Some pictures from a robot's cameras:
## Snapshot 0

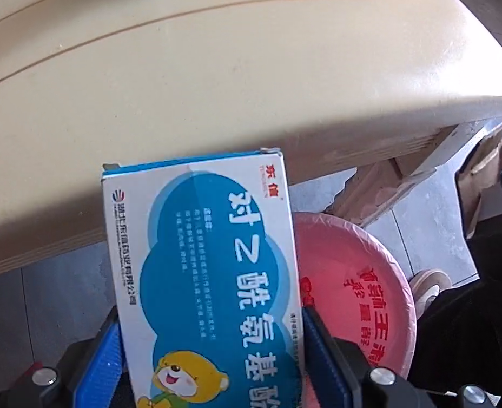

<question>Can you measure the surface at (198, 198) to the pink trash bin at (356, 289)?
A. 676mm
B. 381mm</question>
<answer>B</answer>
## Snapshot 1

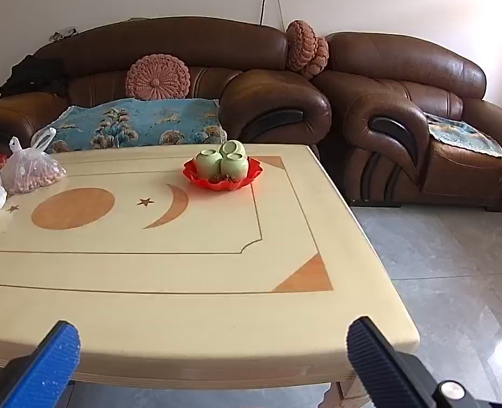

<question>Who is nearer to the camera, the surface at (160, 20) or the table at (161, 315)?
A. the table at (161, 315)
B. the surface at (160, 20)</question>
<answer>A</answer>
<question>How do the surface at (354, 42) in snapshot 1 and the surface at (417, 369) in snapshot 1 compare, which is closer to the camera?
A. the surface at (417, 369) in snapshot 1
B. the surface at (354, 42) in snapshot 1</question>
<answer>A</answer>
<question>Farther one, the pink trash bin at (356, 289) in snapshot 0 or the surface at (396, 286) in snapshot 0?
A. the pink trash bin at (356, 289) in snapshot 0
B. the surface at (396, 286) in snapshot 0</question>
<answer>A</answer>
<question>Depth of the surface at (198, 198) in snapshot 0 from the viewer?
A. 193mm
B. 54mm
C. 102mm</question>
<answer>C</answer>
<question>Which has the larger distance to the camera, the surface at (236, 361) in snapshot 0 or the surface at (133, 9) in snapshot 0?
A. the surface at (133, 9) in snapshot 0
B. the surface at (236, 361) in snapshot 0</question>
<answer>A</answer>
